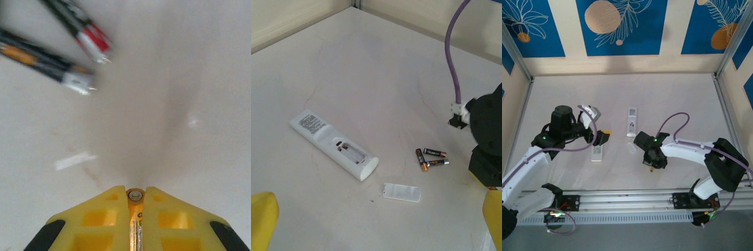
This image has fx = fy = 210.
Using depth, how far is the surface at column 172, row 184 from the table @ column 219, row 104? My estimate is 4.6 cm.
Could you check if the table @ column 219, row 104 is closer to the camera than 14 cm? (Y/N) Y
When you look at this picture and think about how far things are from the camera, which would you say is nearer, the surface at column 51, row 137 or the surface at column 224, row 32? That would be the surface at column 224, row 32.
